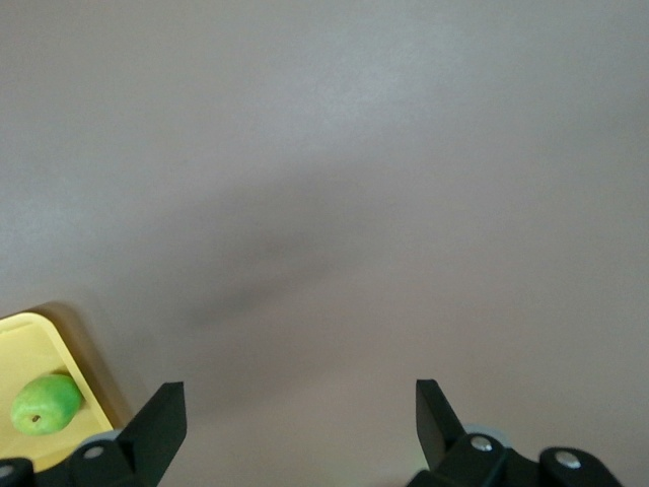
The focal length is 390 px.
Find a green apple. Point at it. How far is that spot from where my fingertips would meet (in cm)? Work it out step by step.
Where the fingertips would meet: at (301, 388), depth ≈ 16.4 cm
Green apple: at (44, 408), depth ≈ 53.3 cm
Ahead = object depth - fingertip depth = 53.3 - 16.4 = 36.9 cm
Right of the fingertips ≈ -37.7 cm
Down from the fingertips ≈ 16.4 cm
Straight-line distance = √(ahead² + right² + down²) = √(36.9² + (-37.7)² + 16.4²) = 55.2 cm
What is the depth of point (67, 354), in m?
0.559
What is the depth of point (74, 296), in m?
0.570
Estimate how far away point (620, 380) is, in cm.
64.1
